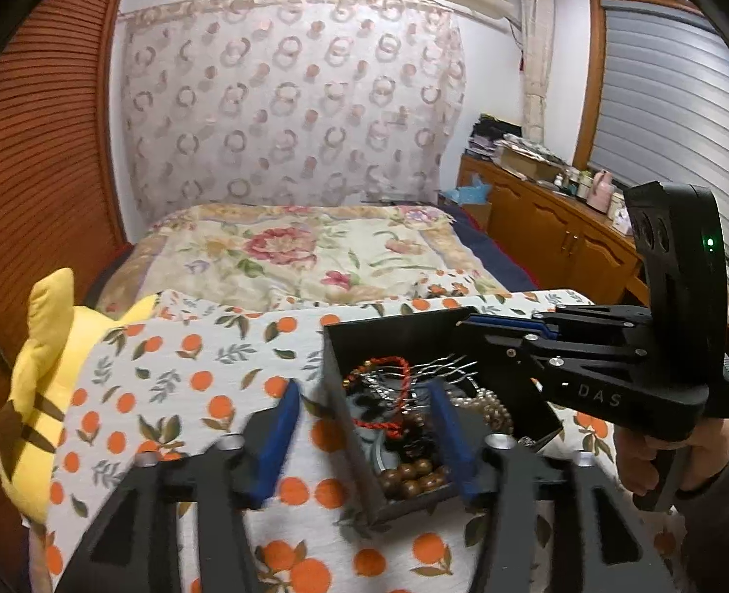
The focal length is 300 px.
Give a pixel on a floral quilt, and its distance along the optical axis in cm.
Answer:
(294, 251), 98.7 cm

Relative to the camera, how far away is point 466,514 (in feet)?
0.492

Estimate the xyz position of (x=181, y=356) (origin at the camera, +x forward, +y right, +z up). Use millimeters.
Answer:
(233, -168, -53)

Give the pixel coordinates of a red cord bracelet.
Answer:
(399, 392)

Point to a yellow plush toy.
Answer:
[41,368]

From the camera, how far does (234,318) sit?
28.1cm

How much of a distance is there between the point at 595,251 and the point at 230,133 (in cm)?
213.9

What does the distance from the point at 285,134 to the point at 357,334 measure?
186.3 cm

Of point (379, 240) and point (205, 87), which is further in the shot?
point (205, 87)

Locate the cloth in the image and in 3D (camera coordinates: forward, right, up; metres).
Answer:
(196, 382), at (0.214, -0.140, -0.070)

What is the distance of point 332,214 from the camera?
1267 millimetres

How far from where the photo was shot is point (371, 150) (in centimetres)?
186.4

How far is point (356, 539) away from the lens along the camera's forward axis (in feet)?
0.445

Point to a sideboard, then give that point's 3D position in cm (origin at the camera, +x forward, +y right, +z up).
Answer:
(551, 232), at (135.2, 99.9, 35.6)

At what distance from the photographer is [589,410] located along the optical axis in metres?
0.084

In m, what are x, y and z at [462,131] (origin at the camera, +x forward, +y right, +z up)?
(1.915, 0.730, 1.241)

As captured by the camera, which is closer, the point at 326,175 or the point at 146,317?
the point at 146,317

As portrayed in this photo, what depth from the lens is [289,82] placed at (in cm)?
146.0

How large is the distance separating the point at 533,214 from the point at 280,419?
5.805ft

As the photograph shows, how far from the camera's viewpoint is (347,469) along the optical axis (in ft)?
0.574

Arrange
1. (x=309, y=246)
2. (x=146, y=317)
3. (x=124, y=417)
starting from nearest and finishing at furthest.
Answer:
(x=124, y=417), (x=146, y=317), (x=309, y=246)

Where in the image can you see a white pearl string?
[493,407]

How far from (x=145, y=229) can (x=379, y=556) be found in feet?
7.586
